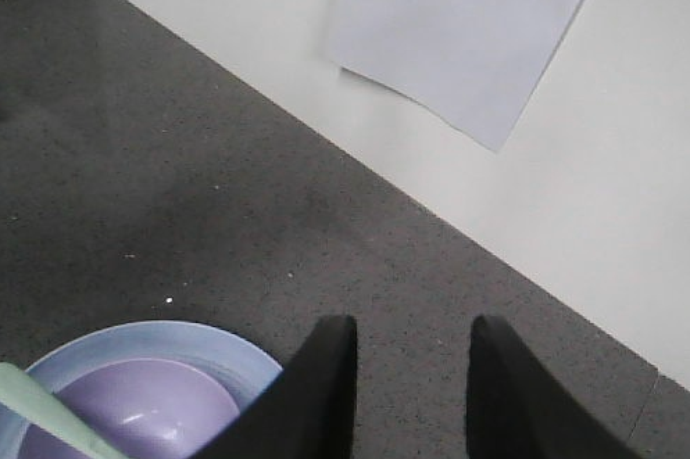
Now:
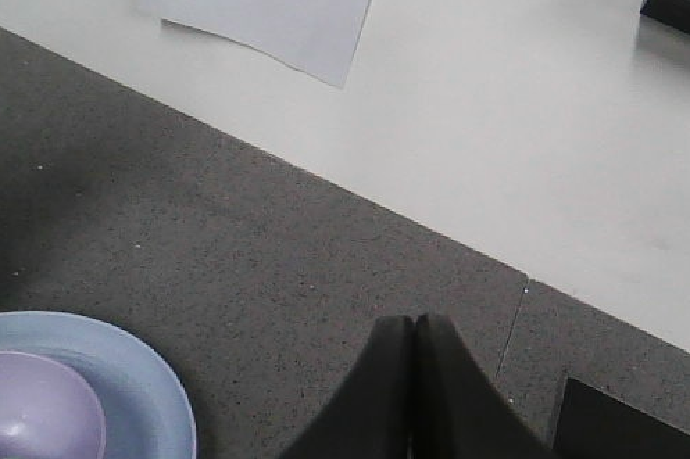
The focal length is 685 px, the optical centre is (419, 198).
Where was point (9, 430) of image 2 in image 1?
[163, 433]
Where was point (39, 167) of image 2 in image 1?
[216, 186]
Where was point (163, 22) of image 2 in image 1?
[342, 70]
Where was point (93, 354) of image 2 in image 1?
[240, 374]
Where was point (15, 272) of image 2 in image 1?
[185, 283]
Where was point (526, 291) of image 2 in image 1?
[655, 387]
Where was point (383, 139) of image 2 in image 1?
[530, 207]
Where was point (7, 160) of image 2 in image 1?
[191, 176]
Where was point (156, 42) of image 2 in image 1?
[332, 85]
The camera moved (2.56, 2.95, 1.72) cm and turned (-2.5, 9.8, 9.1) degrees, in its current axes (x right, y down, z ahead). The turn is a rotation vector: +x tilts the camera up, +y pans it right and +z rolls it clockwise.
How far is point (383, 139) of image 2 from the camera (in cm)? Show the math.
Same point in image 1: (530, 207)
Lens distortion: small
With the camera's turn undone = (530, 207) rotated by (2.5, -9.8, -9.1) degrees = (410, 169)
Parallax in y = 169 - 139 = 30 px
Pixels from centre = 169 - 198 = -29 px
Depth = (focal length * move down - pixels from centre * move ahead) / parallax = (685 * 2.95 - (-29) * 1.72) / 30 = (2020.75 - (-49.88)) / 30 = 2070.63 / 30 = 69.0 cm
